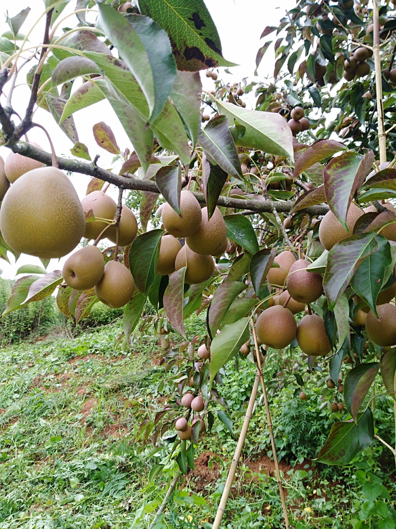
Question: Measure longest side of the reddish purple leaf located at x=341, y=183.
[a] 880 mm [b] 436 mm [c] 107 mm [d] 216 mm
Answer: c

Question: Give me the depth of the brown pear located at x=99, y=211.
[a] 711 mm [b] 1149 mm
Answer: a

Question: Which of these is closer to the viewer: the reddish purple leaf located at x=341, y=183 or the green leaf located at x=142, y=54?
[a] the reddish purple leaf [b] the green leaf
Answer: b

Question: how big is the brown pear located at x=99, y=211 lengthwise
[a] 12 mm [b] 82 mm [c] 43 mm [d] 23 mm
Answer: b

